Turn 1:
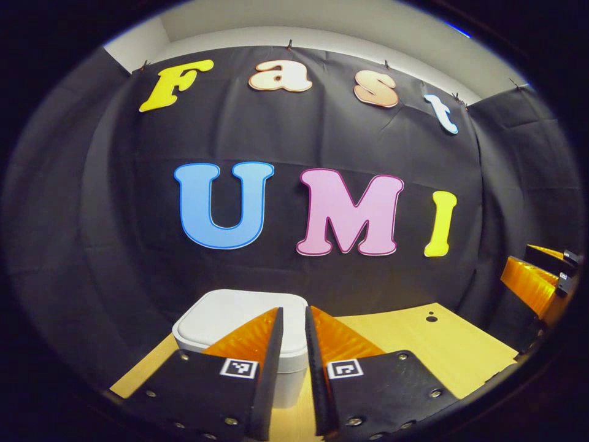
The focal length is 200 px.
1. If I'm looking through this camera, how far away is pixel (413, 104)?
~55.5 cm
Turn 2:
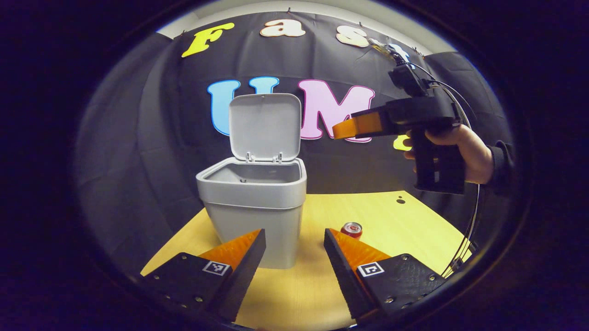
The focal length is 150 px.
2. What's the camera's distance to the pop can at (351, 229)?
~35.1 cm
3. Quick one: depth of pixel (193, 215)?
~79.5 cm
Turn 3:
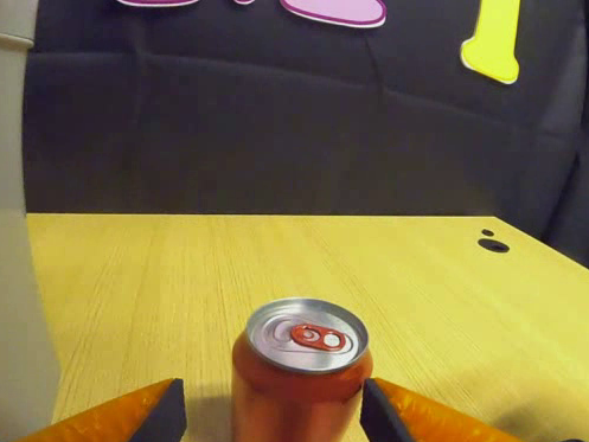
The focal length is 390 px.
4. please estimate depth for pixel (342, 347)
~15.3 cm
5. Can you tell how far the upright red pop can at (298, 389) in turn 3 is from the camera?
~13.9 cm
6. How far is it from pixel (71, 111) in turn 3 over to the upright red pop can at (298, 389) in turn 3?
~46.6 cm
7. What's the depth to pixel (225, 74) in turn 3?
~44.7 cm
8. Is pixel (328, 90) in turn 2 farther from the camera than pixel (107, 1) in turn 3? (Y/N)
Y
